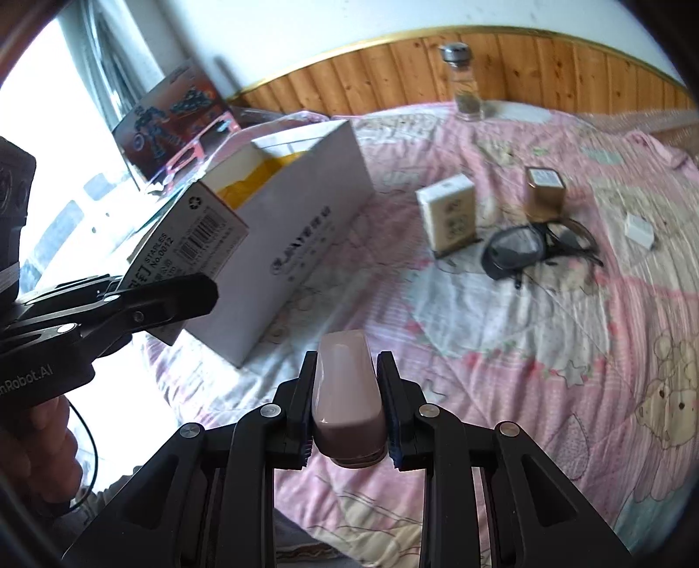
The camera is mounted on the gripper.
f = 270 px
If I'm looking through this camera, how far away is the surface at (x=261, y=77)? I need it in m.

0.711m

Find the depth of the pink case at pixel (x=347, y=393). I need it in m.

0.085m

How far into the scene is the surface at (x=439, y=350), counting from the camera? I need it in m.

0.208m

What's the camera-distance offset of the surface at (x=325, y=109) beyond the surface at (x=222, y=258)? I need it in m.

0.623m

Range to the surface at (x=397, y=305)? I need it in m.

0.250m

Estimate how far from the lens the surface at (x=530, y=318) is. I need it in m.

0.192m

